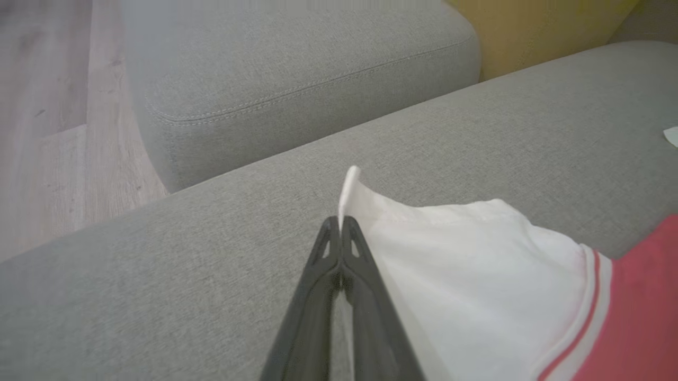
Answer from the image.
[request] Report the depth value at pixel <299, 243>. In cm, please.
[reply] 16.5 centimeters
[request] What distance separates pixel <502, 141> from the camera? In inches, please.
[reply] 8.4 inches
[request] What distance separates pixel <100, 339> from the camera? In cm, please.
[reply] 13.6 centimeters
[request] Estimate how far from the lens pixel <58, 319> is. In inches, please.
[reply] 5.6 inches
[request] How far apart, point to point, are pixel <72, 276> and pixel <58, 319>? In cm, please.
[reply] 2.7 centimeters
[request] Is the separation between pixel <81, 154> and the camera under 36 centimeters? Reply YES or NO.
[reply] NO
